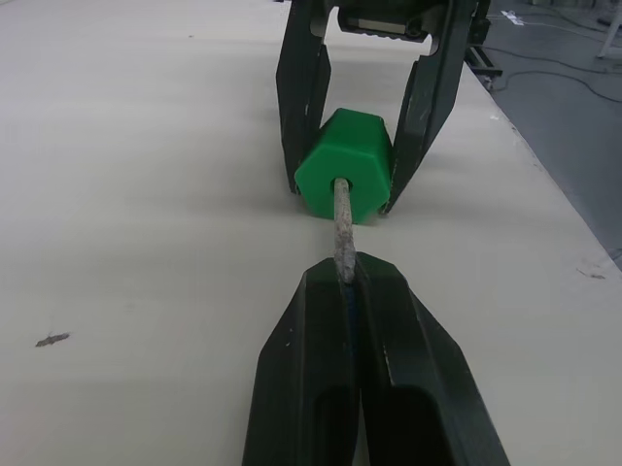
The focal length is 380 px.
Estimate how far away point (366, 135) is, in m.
0.125
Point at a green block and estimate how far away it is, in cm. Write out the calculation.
Position in the image: (351, 150)
Endpoints: (305, 158), (387, 172)
Size in pixels = √((387 − 305)² + (172 − 158)²) = 83 px
True size ≈ 2.6 cm
Depth = focal length × true size / size in pixels = 380 × 2.6 / 83 = 11.9 cm
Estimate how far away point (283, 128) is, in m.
0.132
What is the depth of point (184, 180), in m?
0.148
